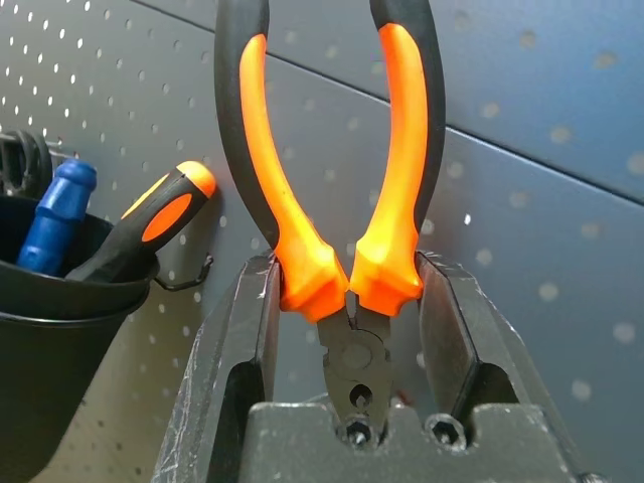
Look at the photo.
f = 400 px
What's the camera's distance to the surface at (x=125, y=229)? 190 mm
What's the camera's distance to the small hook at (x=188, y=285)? 222 mm
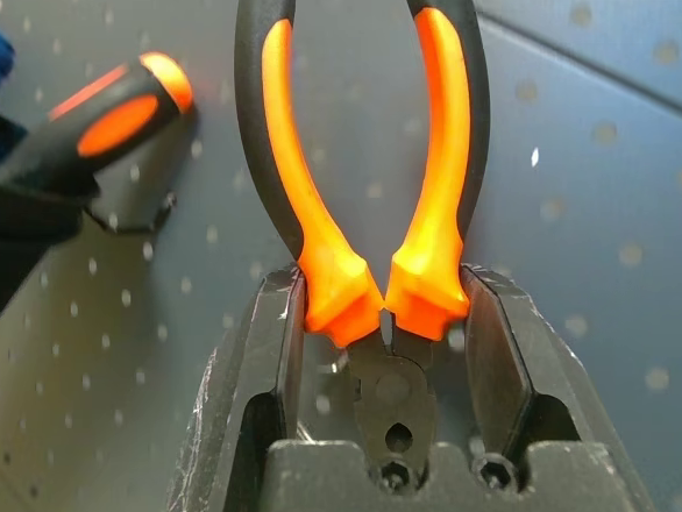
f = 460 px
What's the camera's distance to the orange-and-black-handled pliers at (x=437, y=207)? 118 mm
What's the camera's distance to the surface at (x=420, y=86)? 146 mm
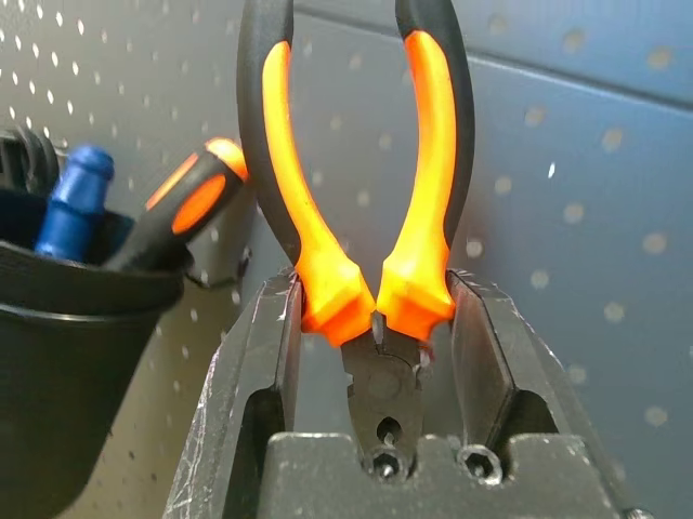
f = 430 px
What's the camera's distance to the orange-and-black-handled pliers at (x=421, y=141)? 119 mm
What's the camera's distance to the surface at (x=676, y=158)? 123 mm
